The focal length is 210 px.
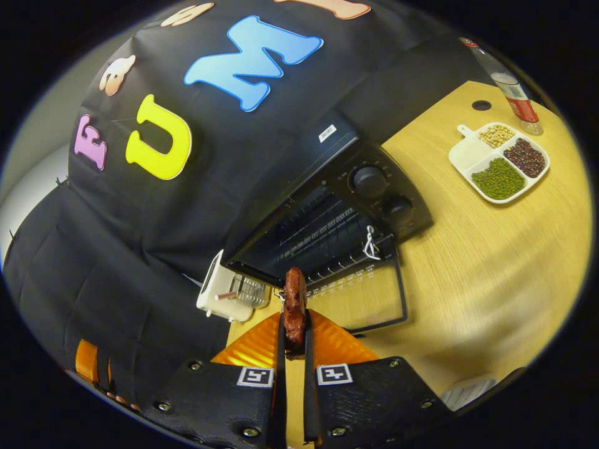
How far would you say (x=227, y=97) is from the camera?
402mm

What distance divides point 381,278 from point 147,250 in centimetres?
113.3

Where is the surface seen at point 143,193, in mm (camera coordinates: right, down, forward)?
(-648, -155, 640)

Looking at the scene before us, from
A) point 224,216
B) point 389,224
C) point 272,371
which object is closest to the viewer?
point 272,371

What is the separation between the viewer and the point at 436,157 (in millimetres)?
278

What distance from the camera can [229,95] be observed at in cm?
39.7

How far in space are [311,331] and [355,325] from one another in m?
0.163

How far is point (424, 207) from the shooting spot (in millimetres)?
219

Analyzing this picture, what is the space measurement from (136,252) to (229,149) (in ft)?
3.059

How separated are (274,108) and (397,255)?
45.8cm

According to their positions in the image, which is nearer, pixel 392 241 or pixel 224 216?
pixel 392 241

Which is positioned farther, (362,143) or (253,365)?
(362,143)

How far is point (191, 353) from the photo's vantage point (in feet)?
2.591

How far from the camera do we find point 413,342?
0.162 metres

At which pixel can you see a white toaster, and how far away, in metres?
(216, 287), 0.478 metres

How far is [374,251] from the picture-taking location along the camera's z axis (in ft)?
0.819

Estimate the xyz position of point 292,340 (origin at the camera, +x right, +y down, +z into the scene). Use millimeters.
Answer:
(-3, 77, 99)

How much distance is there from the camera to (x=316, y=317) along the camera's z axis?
0.122 metres

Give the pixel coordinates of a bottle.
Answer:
(514, 94)
